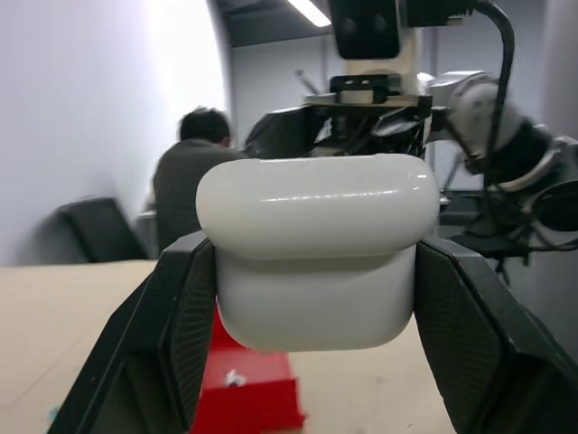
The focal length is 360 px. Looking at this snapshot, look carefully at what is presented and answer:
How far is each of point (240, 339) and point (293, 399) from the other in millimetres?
186

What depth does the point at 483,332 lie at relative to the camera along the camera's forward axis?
0.062 meters

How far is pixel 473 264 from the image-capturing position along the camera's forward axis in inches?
2.86

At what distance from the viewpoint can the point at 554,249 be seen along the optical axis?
0.333m

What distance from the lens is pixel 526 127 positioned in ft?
0.914

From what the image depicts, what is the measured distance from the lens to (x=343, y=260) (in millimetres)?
83

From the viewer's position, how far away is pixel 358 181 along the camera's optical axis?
78 mm

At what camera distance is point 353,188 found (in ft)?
0.251

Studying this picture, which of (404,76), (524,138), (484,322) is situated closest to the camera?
(484,322)

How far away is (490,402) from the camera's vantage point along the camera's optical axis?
62mm

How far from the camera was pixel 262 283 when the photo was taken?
8.5 centimetres

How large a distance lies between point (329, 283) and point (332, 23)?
164mm

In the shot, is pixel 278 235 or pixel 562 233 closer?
pixel 278 235

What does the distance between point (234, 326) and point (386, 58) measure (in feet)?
0.571

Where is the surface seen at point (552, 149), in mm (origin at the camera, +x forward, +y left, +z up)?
(283, -221, 58)

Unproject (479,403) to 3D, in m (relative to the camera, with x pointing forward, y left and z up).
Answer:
(0.064, -0.036, -0.034)

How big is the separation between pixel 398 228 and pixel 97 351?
62mm

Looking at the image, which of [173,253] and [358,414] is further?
[358,414]

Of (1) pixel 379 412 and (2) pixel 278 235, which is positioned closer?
(2) pixel 278 235

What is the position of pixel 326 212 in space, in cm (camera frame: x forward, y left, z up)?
(7.5, -0.9, 0.2)

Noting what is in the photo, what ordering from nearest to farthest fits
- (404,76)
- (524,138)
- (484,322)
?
(484,322) → (404,76) → (524,138)

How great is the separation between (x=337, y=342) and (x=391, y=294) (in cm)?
1.9
